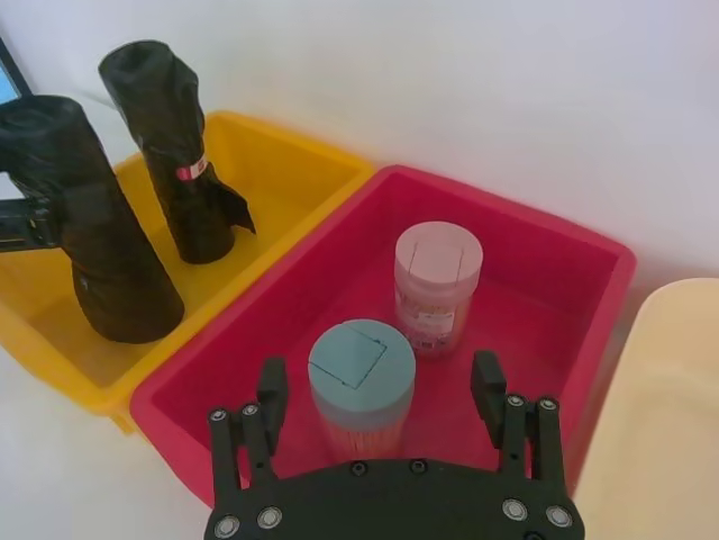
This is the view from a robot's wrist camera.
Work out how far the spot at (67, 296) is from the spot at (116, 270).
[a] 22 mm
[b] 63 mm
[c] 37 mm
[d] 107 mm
d
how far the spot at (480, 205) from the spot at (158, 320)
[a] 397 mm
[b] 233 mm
b
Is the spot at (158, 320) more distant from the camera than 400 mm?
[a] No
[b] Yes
a
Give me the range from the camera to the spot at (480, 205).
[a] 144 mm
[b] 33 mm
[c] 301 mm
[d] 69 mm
c
